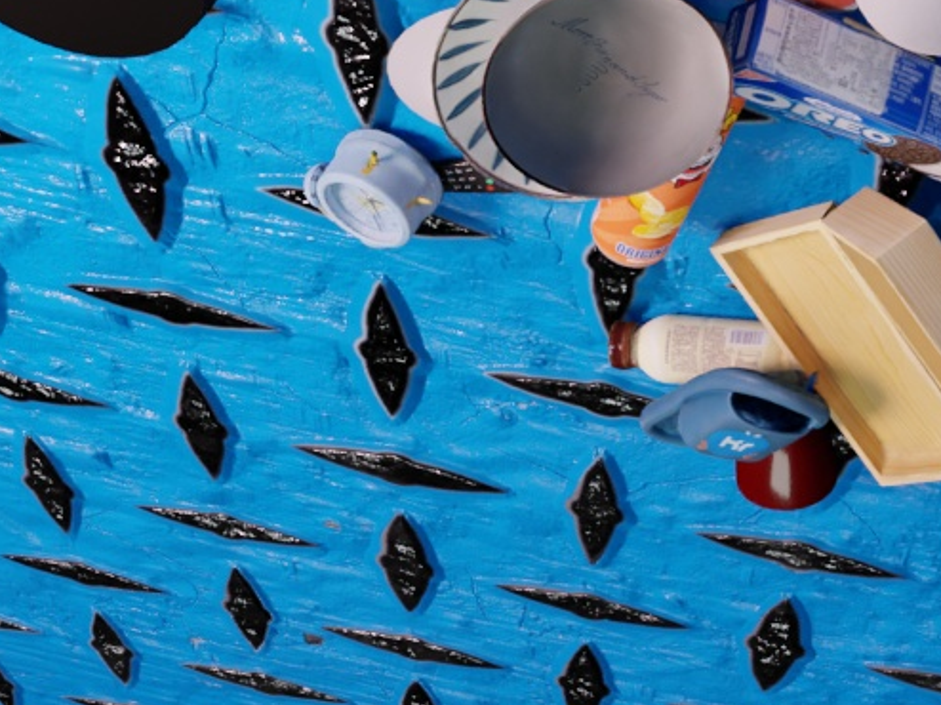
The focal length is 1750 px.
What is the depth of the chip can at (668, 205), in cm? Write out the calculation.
Edges: (591, 235), (743, 104)
Actual span parallel to the image plane ≈ 14.1 cm
Span in pixels = √((743 − 591)² + (235 − 104)²) = 201 px
Distance from the camera = focal length × actual span / span in pixels = 1750 × 14.1 / 201 = 122.8 cm
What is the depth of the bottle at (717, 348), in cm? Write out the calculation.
Edges: (609, 354), (792, 354)
Actual span parallel to the image plane ≈ 14.7 cm
Span in pixels = 792 − 609 = 183 px
Distance from the camera = focal length × actual span / span in pixels = 1750 × 14.7 / 183 = 140.6 cm
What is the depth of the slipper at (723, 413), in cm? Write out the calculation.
Edges: (640, 422), (828, 413)
Actual span parallel to the image plane ≈ 14.9 cm
Span in pixels = √((828 − 640)² + (422 − 413)²) = 188 px
Distance from the camera = focal length × actual span / span in pixels = 1750 × 14.9 / 188 = 138.7 cm
